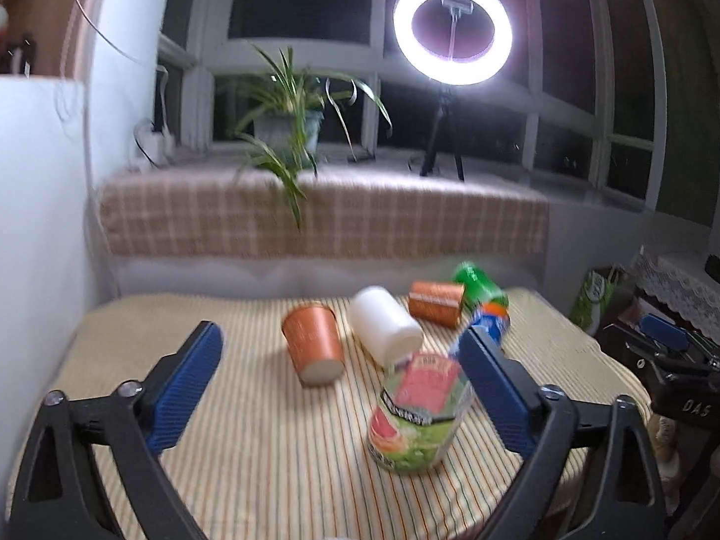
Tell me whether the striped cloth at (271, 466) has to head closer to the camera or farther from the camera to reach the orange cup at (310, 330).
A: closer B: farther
B
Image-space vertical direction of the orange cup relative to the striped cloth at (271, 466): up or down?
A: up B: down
A
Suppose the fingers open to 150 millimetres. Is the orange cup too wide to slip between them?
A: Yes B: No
B
